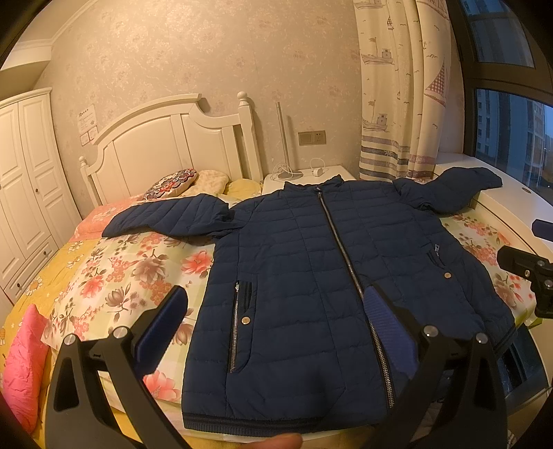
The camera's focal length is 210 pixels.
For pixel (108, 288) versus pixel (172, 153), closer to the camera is pixel (108, 288).
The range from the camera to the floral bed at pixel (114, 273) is 0.377 m.
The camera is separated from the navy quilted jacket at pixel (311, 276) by 0.347 m.
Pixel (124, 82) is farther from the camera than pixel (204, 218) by 0.476 m.
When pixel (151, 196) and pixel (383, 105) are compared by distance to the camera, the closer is pixel (383, 105).
